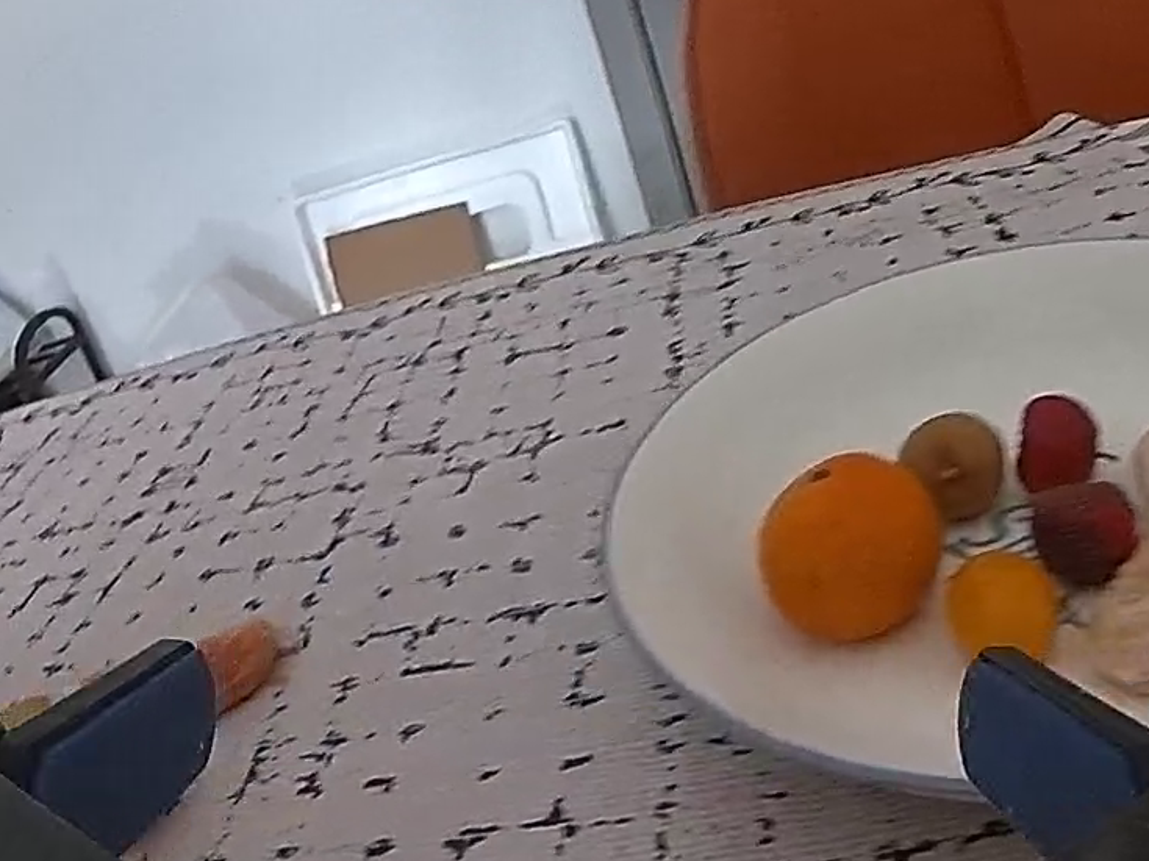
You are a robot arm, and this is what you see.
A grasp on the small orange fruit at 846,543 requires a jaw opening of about 0.041 m.
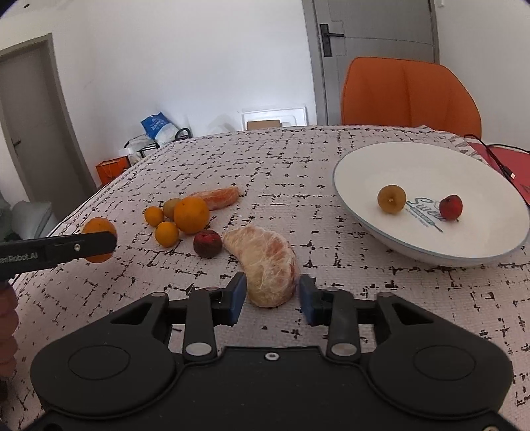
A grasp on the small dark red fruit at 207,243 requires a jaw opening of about 0.025 m.
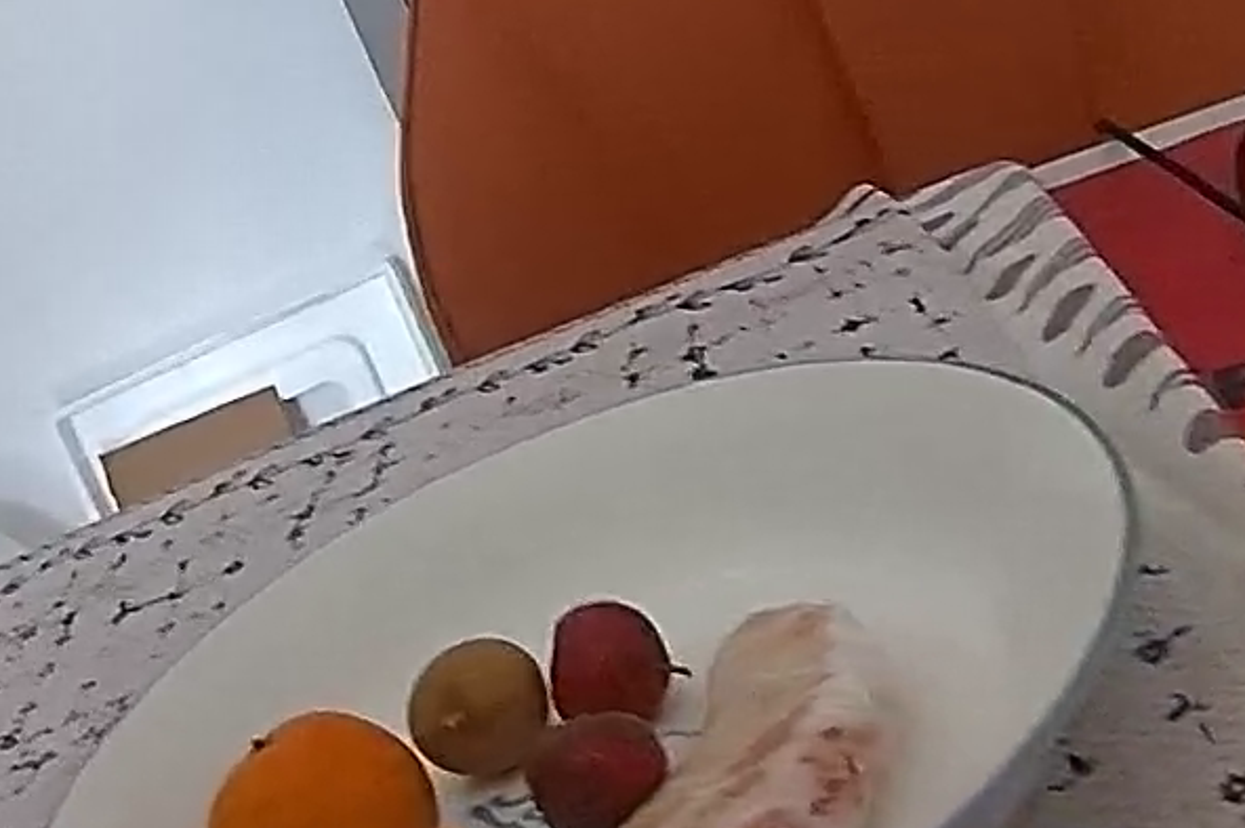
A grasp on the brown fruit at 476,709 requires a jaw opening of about 0.027 m.
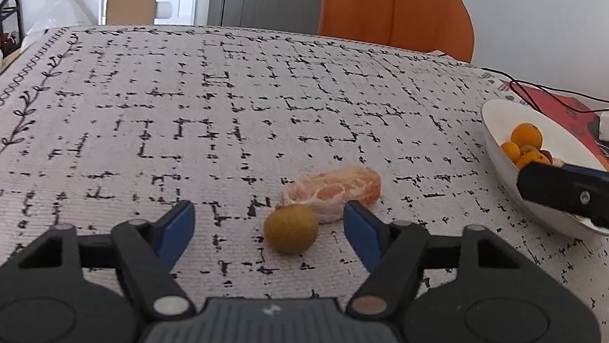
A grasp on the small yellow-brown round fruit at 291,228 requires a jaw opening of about 0.027 m.
